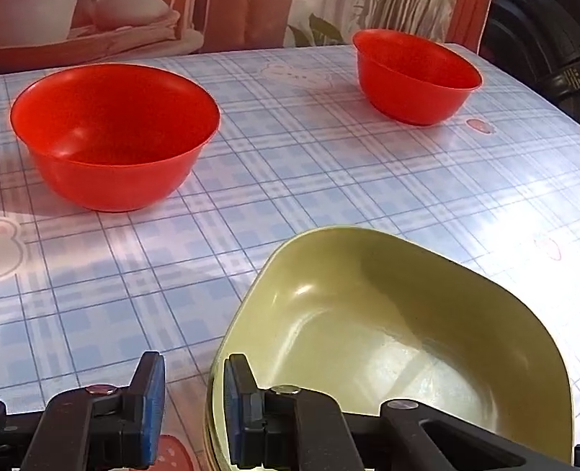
Which one is closer up, the point at (x=76, y=33) or the point at (x=326, y=245)?
[A] the point at (x=326, y=245)
[B] the point at (x=76, y=33)
-> [A] the point at (x=326, y=245)
camera to the point at (x=23, y=317) distance pls
[A] 49cm
[B] 229cm
[C] 106cm
[D] 23cm
-> [D] 23cm
Could you estimate how far the point at (x=426, y=261) is from the camera?
[A] 48cm
[B] 12cm
[C] 24cm
-> [C] 24cm
Next, the distance between the point at (x=319, y=369) and the point at (x=433, y=67).
[A] 123cm
[B] 67cm
[C] 36cm
[D] 228cm
-> [C] 36cm
Quick one: the point at (x=433, y=67) nearer the lens than the point at (x=122, y=359)?
[A] Yes
[B] No
-> [B] No
